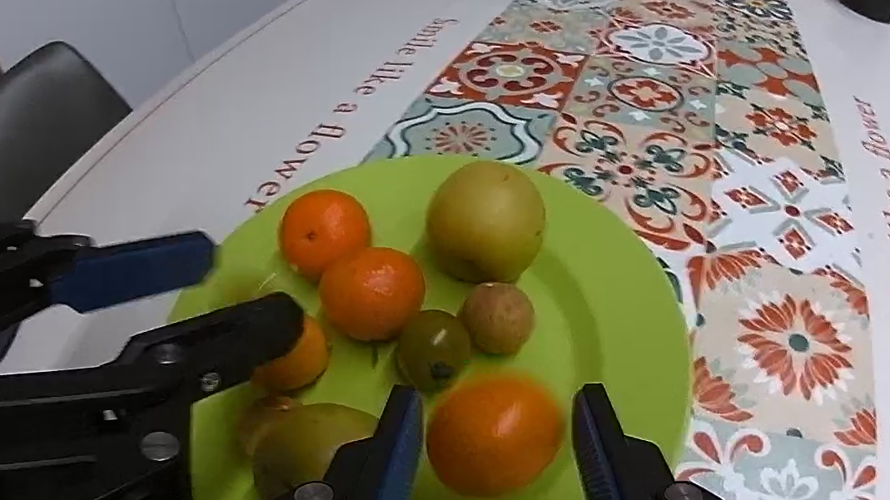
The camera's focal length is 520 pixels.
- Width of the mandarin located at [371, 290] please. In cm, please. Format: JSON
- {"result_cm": 3.5}
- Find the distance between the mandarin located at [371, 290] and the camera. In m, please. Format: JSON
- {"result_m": 0.185}
